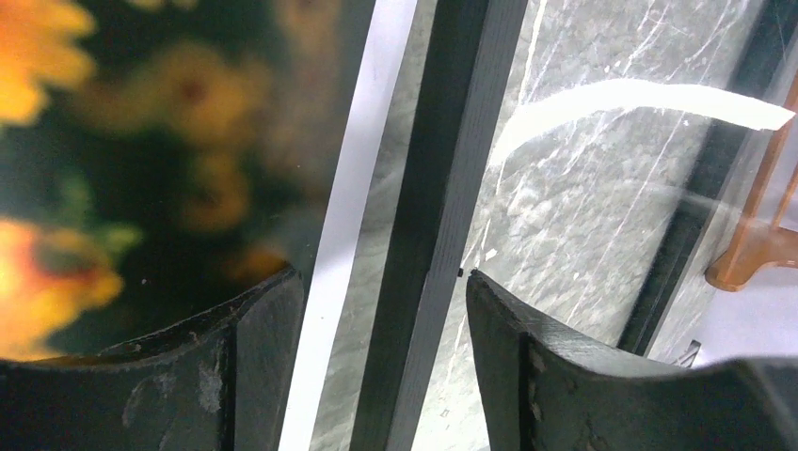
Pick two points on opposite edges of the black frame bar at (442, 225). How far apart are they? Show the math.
Actual size ≈ 3.0 cm
Opposite edges: (396, 214), (468, 232)
Size in pixels = √((468 - 396)² + (232 - 214)²) = 74 px
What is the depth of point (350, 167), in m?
0.149
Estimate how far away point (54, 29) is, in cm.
8.8
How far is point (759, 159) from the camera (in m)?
0.428
